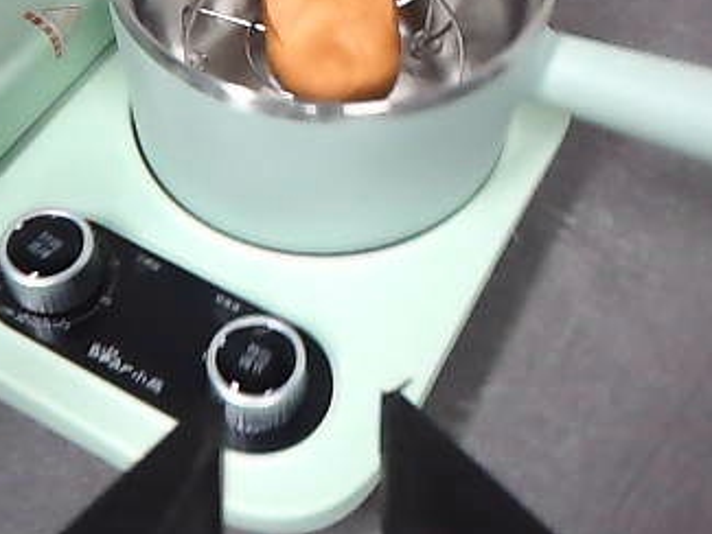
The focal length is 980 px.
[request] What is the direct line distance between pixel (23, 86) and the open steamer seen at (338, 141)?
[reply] 13.8cm
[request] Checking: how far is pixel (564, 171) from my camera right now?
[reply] 46.5cm
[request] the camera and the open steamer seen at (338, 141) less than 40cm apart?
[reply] Yep
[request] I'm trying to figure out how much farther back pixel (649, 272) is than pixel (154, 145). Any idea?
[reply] 8.2cm
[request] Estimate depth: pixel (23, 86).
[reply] 36.7cm
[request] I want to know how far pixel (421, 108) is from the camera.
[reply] 30.5cm
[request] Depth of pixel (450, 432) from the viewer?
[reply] 39.3cm
